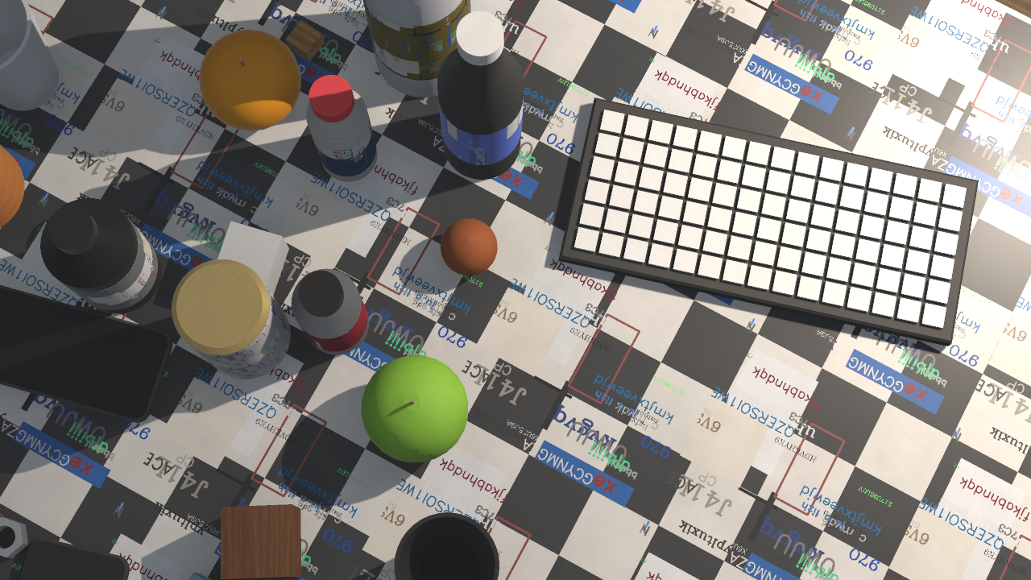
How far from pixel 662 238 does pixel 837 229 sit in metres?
0.133

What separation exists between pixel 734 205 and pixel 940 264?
16.1cm

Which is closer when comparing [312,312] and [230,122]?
[312,312]

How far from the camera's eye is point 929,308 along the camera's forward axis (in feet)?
3.781

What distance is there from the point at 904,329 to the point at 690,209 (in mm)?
183

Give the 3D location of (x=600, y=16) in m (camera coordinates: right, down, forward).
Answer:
(0.067, -0.215, 1.213)

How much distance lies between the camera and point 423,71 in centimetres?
113.8

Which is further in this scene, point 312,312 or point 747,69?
point 747,69

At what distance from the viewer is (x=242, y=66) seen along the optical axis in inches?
44.33

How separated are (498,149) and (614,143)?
107 mm

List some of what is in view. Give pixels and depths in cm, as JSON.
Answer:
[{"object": "bottle", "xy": [330, 311], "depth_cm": 104.3}]

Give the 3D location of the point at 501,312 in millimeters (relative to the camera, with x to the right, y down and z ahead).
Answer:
(-11, 17, 1164)

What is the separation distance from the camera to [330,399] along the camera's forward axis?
114.8 cm

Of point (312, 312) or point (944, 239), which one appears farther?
point (944, 239)

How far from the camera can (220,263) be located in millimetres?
1044

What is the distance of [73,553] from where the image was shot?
43.88 inches

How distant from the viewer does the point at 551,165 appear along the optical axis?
1.187m

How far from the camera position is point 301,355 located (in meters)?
1.155
